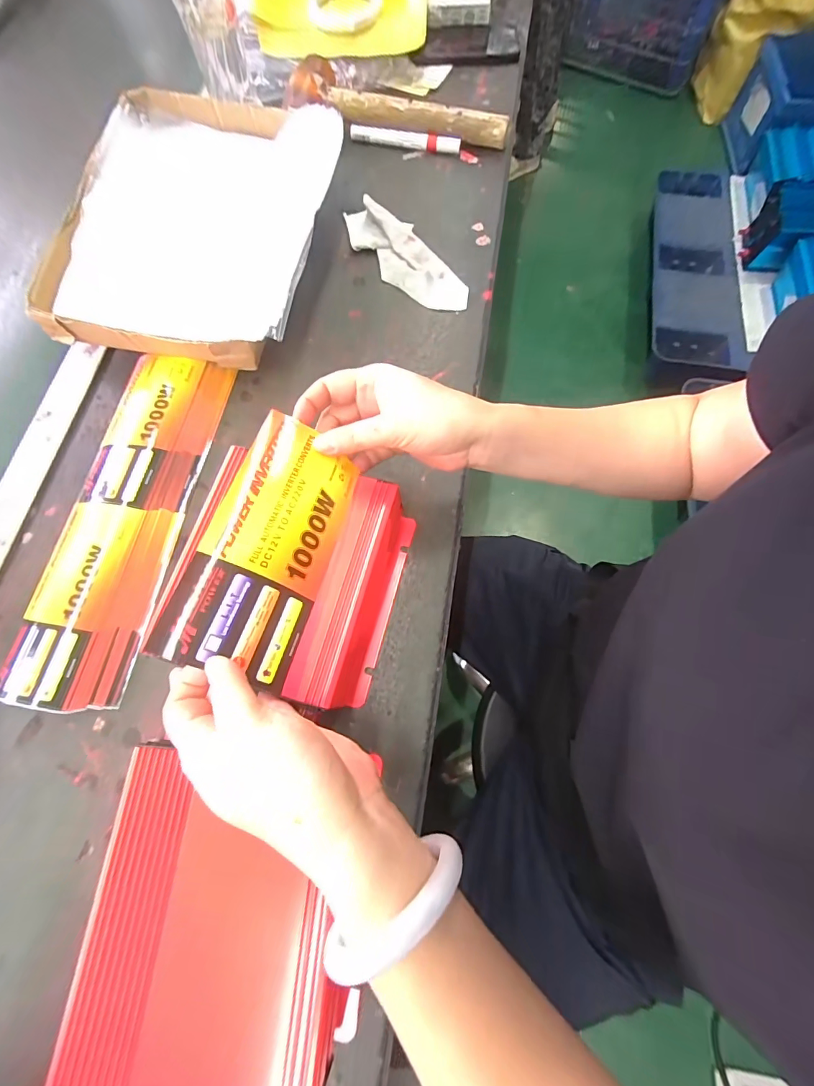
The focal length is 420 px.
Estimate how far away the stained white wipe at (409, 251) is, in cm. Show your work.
Edges: (363, 197), (466, 307)
Physical span across the line of sight: about 17.1 cm
Span in the image = sqrt((466 - 363)^2 + (307 - 197)^2) = 151 px
Depth = focal length * physical span / span in the image = 420 * 17.1 / 151 = 47.6 cm
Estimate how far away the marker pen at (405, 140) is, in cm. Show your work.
Edges: (349, 133), (461, 148)
Physical span across the line of sight: about 14.4 cm
Span in the image = sqrt((461 - 349)^2 + (148 - 133)^2) = 113 px
Depth = focal length * physical span / span in the image = 420 * 14.4 / 113 = 53.5 cm
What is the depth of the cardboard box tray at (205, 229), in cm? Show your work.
Edges: (219, 101), (139, 353)
Physical span across the line of sight: about 28.3 cm
Span in the image = sqrt((219 - 139)^2 + (353 - 101)^2) = 264 px
Depth = focal length * physical span / span in the image = 420 * 28.3 / 264 = 45.0 cm
